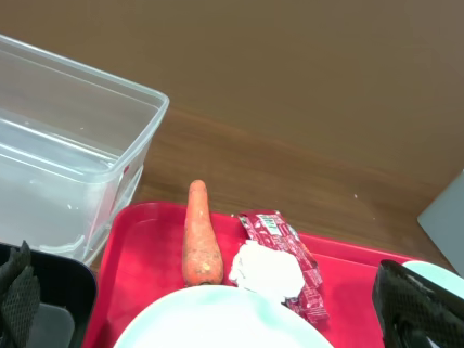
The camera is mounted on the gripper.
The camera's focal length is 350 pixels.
Counting sideways only, which of the smooth tapered carrot at column 202, row 233 or the glossy red snack wrapper at column 286, row 242 sits farther from the right side of the frame?
the smooth tapered carrot

To shift a zoomed-in viewing window from the smooth tapered carrot at column 202, row 233 over to the glossy red snack wrapper at column 286, row 242, would the window move right or left?
right

